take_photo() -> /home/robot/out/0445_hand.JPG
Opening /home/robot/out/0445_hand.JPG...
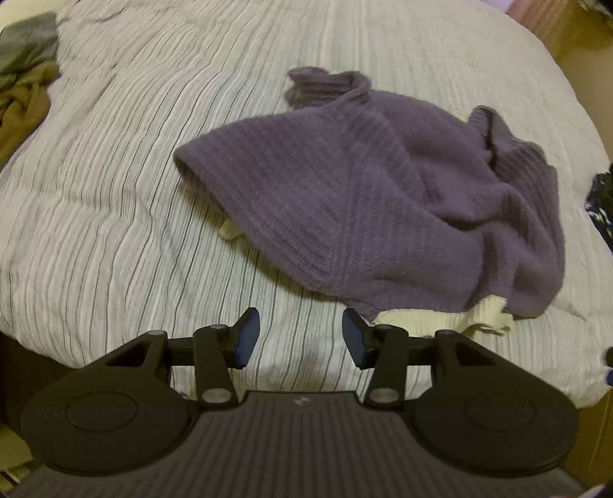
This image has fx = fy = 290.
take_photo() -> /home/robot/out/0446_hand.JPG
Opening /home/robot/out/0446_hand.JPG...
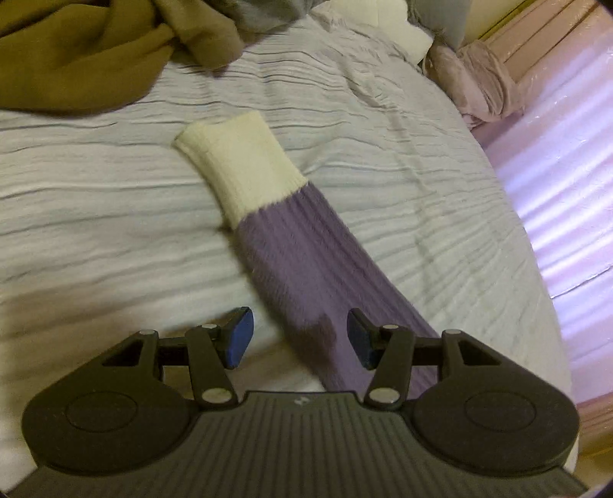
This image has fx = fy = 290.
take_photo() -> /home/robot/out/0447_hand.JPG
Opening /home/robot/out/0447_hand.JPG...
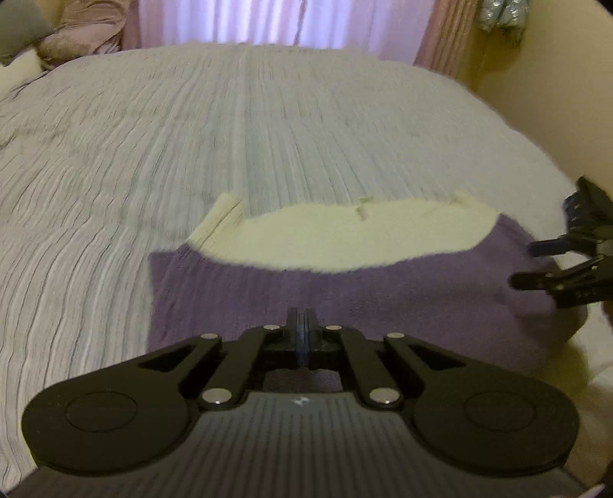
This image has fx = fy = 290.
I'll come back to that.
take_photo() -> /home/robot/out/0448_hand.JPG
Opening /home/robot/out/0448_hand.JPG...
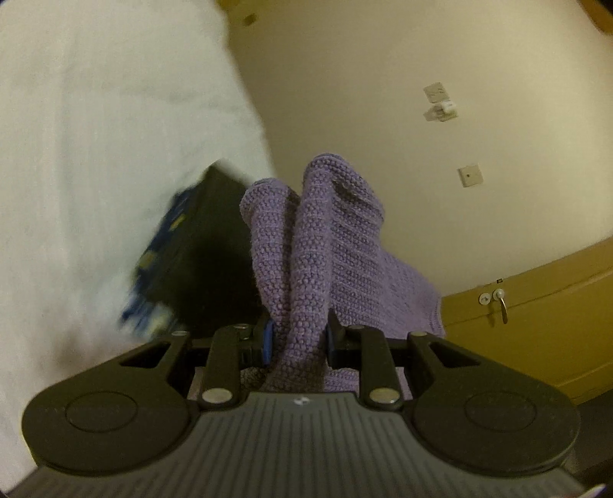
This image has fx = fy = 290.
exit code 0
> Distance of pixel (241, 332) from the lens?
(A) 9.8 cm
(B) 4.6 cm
(A)
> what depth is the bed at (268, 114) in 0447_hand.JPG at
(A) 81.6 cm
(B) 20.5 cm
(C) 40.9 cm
(C)
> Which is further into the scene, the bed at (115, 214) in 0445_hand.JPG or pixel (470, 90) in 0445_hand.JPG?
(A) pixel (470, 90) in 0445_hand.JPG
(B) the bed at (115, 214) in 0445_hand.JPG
(A)
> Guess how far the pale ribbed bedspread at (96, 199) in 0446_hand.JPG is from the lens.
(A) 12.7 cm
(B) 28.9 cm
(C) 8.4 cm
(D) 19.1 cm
(A)
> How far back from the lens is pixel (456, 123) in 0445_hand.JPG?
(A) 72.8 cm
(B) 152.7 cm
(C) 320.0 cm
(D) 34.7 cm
(D)
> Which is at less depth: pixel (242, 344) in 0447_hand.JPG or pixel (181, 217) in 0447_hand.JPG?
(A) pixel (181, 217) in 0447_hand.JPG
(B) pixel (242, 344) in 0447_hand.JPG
(B)
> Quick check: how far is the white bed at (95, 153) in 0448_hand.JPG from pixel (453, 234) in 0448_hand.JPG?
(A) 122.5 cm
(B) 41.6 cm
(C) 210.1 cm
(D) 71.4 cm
(A)
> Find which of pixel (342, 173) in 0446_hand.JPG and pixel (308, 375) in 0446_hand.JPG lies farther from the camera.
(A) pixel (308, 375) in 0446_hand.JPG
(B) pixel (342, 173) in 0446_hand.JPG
(B)
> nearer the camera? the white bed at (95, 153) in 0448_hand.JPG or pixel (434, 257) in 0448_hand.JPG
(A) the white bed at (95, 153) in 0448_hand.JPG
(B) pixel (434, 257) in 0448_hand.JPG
(A)
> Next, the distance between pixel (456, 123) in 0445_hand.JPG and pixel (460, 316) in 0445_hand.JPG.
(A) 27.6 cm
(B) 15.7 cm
(A)
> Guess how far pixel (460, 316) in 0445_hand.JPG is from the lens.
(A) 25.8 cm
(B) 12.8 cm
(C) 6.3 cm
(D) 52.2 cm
(A)
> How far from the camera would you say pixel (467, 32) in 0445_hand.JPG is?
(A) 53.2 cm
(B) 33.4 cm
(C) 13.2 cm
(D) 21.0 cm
(A)
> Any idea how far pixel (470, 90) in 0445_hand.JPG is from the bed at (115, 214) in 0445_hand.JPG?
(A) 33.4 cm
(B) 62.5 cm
(B)
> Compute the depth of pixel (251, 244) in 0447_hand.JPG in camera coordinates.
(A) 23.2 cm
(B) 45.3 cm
(A)
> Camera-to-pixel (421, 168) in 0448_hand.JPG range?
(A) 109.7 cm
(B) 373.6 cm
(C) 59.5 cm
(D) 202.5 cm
(A)
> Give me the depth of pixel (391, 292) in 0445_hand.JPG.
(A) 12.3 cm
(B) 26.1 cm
(B)
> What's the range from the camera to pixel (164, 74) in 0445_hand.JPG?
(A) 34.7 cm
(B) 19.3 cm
(A)
